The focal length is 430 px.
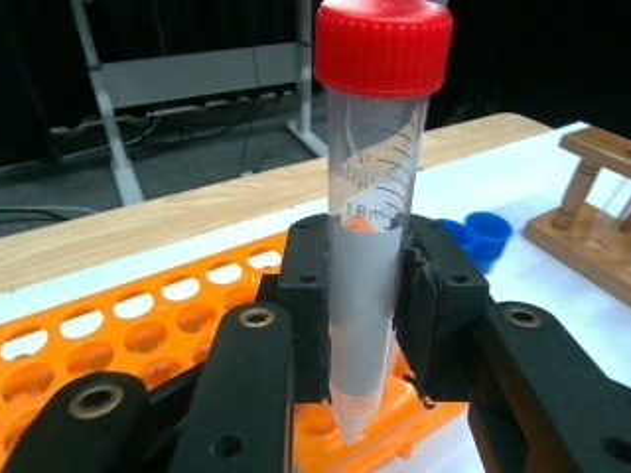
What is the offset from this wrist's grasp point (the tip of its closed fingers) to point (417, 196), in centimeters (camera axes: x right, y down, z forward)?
(7.6, -4.2, 26.0)

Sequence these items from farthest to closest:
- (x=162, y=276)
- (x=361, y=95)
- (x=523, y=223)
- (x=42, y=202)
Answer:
(x=42, y=202) > (x=523, y=223) > (x=162, y=276) > (x=361, y=95)

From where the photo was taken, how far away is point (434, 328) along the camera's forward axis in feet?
0.247

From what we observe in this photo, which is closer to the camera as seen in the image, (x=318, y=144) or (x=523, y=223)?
(x=523, y=223)

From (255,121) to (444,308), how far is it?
2.019m

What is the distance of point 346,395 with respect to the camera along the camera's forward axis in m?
0.102

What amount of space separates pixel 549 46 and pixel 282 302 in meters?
1.289

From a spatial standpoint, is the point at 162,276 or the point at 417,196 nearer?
the point at 162,276

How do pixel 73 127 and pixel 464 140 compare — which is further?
pixel 73 127

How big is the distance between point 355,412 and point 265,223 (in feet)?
0.785

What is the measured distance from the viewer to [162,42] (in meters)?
1.663

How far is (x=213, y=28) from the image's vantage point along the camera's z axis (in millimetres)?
1807

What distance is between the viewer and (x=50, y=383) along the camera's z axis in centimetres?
17.1

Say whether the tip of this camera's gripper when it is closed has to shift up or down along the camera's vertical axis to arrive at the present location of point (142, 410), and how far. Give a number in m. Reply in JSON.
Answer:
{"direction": "down", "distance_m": 0.017}

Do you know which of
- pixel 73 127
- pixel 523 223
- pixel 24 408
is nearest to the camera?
pixel 24 408

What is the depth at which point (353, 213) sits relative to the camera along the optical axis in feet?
0.243

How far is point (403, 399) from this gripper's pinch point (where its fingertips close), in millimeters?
81

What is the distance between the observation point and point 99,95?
138.7cm

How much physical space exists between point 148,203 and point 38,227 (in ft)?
3.958

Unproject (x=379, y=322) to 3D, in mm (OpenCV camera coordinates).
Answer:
(14, 18, 92)

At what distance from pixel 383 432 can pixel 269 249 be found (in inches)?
4.40

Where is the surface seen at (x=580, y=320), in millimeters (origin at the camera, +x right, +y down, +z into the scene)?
(167, 53, 264)

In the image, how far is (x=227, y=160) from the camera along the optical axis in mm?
1692

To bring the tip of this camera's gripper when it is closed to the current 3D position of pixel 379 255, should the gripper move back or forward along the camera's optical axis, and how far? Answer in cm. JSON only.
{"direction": "back", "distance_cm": 3.3}

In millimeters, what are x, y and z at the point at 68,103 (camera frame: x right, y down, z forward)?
(-1037, -558, 1794)

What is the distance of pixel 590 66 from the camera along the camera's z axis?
1.010 metres

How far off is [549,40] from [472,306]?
1275mm
